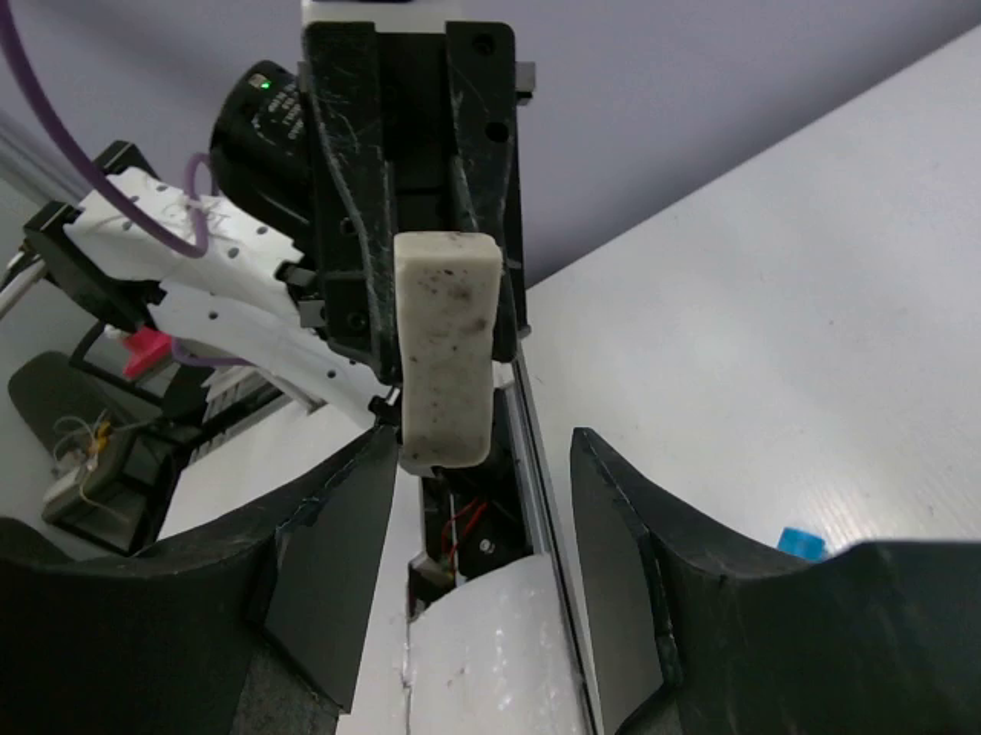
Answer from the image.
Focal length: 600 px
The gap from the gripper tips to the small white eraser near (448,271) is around 49 mm.
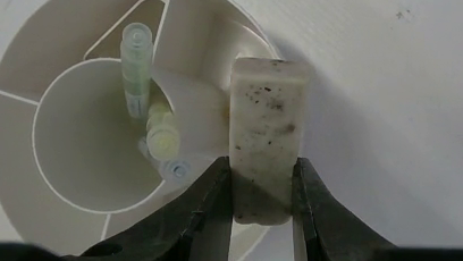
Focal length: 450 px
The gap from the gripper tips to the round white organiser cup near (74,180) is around 89 mm.
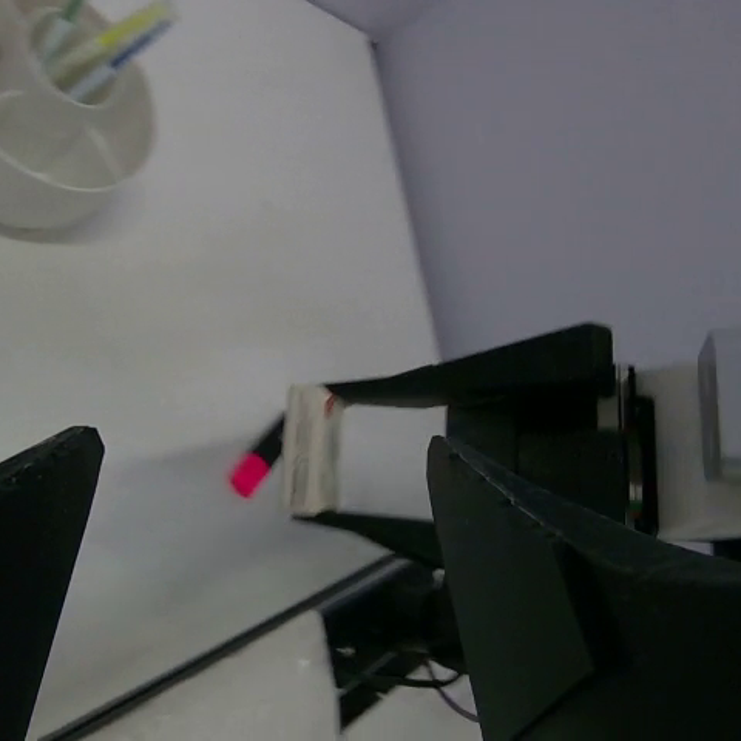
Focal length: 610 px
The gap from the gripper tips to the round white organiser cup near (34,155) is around 339 mm.
